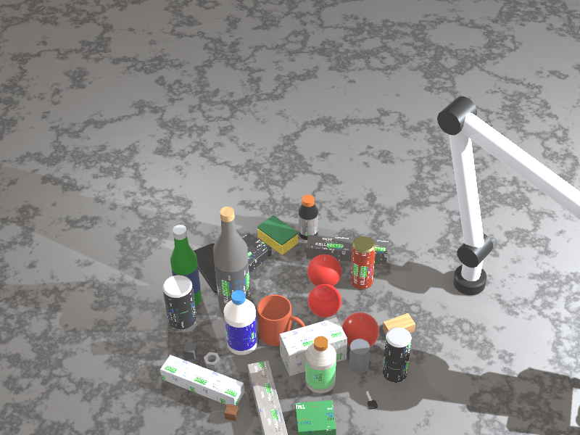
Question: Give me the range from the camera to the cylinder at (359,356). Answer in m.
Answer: About 2.05 meters.

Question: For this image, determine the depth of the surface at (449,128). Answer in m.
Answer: About 1.98 meters.

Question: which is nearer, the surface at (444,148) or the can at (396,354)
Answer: The can at (396,354).

